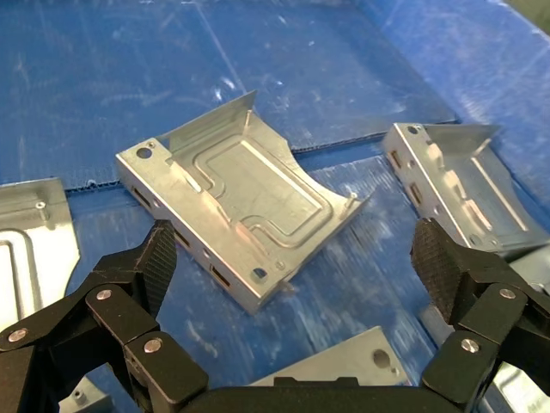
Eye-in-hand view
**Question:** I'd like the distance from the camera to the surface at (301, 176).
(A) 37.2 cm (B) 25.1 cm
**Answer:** B

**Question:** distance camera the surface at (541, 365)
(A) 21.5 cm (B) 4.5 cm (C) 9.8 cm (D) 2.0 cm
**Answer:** C

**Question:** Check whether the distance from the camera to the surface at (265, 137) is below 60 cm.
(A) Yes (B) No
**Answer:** A

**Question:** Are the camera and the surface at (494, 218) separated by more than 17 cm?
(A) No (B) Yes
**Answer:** B

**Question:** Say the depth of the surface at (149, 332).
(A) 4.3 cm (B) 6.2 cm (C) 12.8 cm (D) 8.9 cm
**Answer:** D

